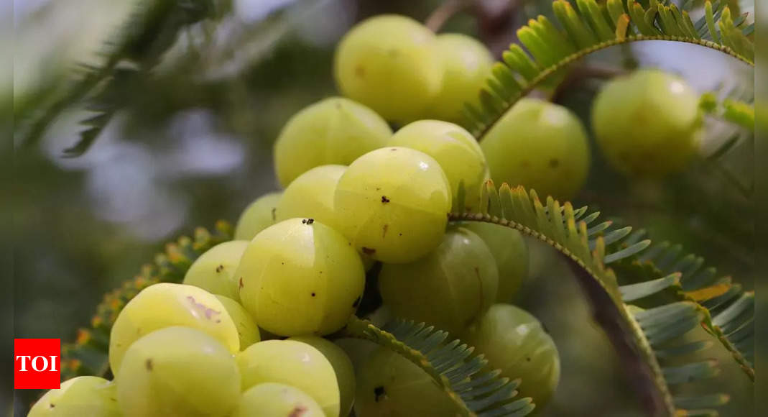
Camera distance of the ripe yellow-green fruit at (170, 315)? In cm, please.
27.0
